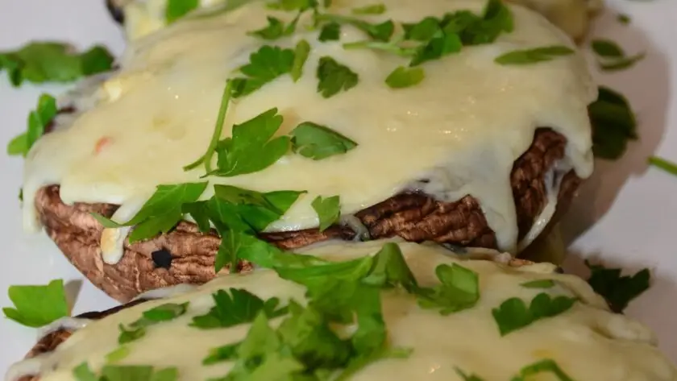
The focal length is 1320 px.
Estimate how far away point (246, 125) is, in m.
0.217
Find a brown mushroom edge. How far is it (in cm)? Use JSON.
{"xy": [378, 221], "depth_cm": 21.5}
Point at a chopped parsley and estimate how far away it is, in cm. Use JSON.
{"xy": [159, 211], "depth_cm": 21.6}
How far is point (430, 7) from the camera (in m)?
0.244
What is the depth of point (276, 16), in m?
0.248
